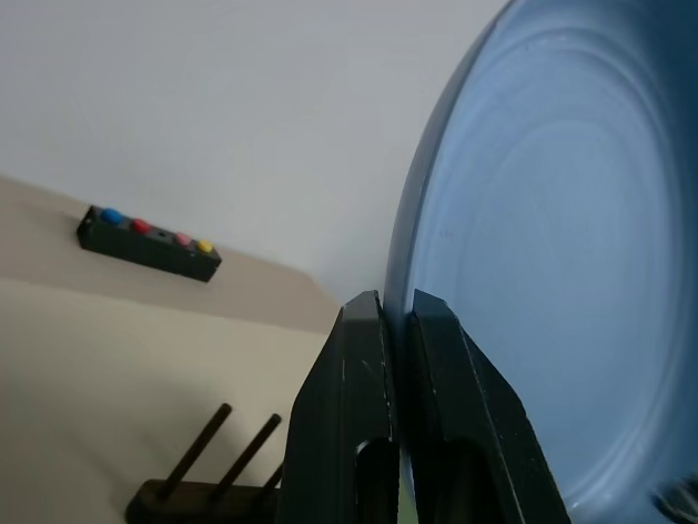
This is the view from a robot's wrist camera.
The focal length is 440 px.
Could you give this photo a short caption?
Robot gripper holding a dish near a rack

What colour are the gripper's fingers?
Black.

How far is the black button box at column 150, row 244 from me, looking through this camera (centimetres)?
~51.9 centimeters

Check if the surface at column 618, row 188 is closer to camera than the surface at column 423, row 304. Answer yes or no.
no

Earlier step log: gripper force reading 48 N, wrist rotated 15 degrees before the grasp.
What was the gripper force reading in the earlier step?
The gripper force reading was 48 N.

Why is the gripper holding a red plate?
The plate is blue, not red.

